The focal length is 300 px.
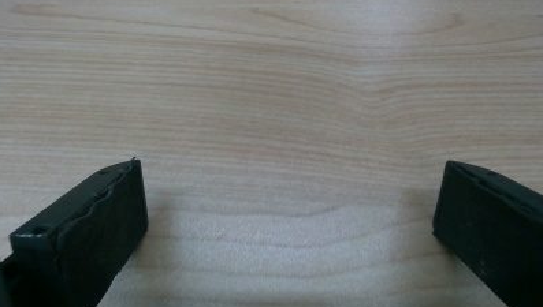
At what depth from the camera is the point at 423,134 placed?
0.116 m

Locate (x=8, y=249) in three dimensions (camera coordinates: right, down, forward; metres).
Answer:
(-0.078, 0.029, 0.086)

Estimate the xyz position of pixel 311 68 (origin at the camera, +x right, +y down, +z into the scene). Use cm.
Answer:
(1.7, -3.7, 12.9)

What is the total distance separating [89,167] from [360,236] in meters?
0.097

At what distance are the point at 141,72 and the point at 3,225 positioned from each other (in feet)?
0.240

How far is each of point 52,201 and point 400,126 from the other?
0.424ft

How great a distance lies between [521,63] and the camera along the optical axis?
135 mm

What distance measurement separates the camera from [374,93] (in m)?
0.124

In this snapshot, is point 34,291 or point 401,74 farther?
point 401,74

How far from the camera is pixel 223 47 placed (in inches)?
5.22

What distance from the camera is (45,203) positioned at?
9.8 centimetres

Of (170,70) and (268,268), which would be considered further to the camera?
(170,70)

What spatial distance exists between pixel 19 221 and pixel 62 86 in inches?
2.23

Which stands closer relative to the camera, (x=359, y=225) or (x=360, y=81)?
(x=359, y=225)

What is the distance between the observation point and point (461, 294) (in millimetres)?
92

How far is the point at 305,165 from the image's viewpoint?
4.27 inches

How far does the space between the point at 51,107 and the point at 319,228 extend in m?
0.114

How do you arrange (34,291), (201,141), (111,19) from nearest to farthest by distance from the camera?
(34,291)
(201,141)
(111,19)

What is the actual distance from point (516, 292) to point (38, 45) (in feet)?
0.618

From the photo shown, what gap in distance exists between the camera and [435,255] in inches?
3.79

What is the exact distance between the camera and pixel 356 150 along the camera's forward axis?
0.112 m

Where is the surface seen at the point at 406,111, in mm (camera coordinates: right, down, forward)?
(54, -17, 121)

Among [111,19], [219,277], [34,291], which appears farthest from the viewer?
[111,19]
